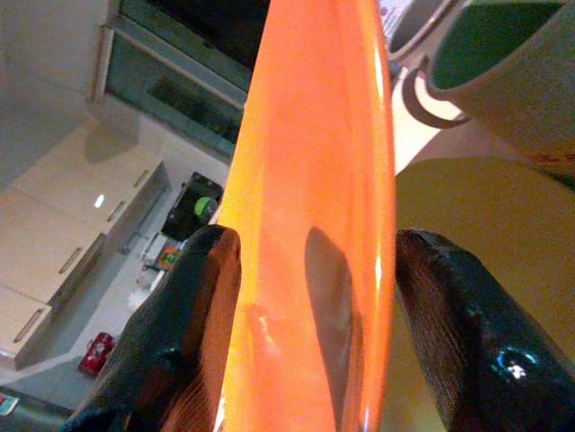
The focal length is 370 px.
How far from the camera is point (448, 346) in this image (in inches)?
2.60

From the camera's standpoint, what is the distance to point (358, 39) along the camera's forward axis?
0.251 feet

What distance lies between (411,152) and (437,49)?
146 mm

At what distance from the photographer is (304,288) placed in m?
0.136

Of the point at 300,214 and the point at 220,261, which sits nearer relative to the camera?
the point at 220,261

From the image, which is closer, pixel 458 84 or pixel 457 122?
pixel 458 84

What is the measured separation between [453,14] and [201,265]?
205mm

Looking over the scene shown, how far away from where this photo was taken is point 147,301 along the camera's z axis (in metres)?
0.067

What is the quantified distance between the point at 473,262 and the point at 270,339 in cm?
9.6

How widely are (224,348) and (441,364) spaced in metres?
0.044

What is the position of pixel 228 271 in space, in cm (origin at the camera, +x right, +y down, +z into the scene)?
(-1.3, 1.3, 8.2)

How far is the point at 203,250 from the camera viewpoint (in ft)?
0.261

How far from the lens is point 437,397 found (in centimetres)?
7.1

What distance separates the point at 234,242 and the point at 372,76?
1.98 inches

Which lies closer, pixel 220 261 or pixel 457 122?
pixel 220 261

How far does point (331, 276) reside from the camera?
114 mm

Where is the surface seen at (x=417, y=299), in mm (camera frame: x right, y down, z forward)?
(29, 19, 78)

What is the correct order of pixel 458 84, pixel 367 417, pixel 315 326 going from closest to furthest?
pixel 367 417, pixel 315 326, pixel 458 84

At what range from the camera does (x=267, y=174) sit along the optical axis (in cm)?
18.4

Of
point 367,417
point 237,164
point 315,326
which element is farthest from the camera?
point 237,164

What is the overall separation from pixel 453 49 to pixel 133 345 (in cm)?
18.5

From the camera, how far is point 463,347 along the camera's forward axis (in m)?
0.062

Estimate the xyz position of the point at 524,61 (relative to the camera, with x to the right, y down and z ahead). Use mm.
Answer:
(78, -49, 116)
